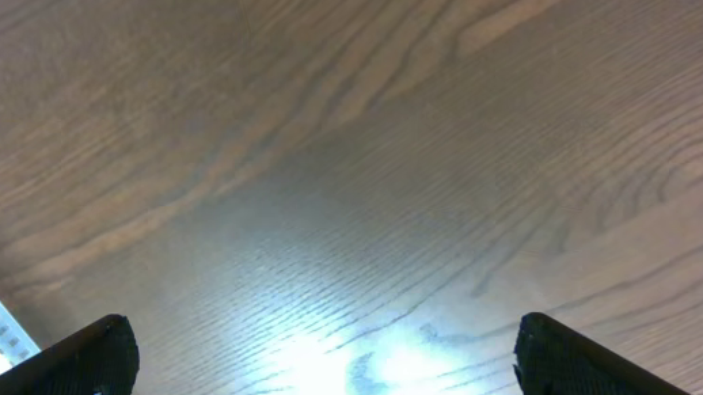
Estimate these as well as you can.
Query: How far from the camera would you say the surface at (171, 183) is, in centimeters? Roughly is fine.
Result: 35 cm
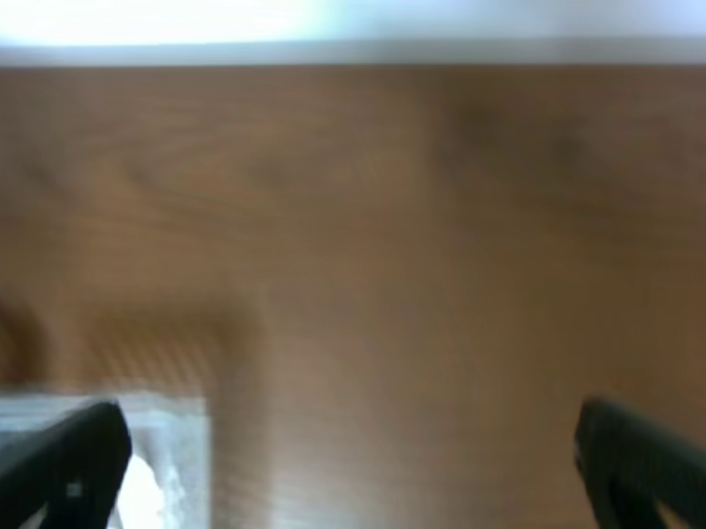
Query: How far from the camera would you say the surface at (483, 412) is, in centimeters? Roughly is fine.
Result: 34 cm
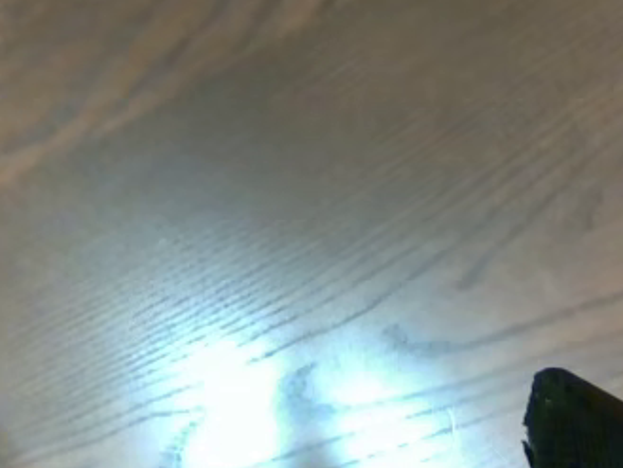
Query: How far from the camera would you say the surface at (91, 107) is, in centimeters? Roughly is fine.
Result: 33 cm
